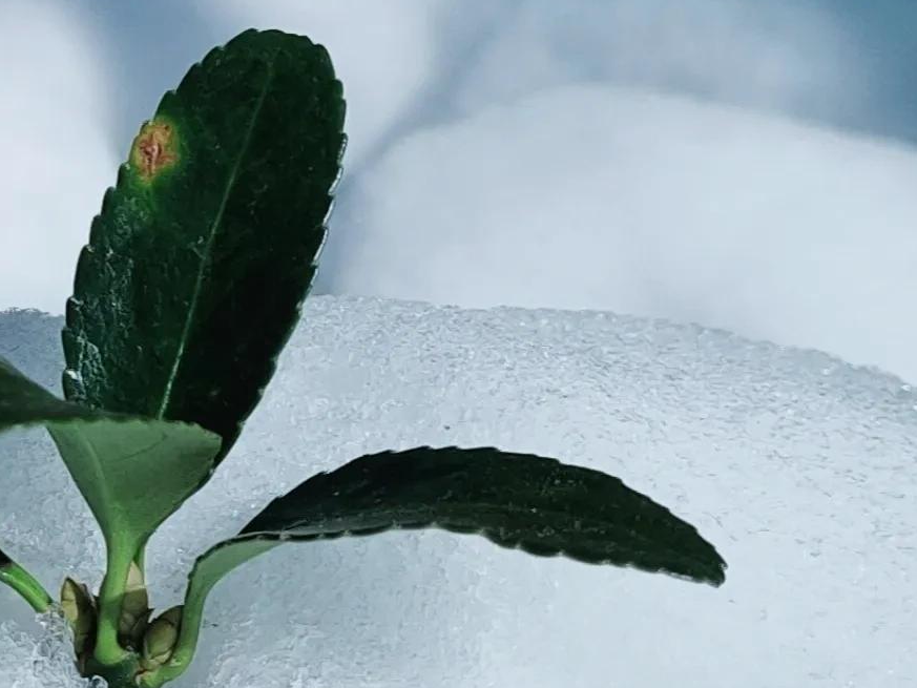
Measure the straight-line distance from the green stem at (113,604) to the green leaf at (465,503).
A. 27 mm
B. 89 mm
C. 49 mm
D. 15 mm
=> C
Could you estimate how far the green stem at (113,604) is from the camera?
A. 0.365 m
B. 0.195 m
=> A
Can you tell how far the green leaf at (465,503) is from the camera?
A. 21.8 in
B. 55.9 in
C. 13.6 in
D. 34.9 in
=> C
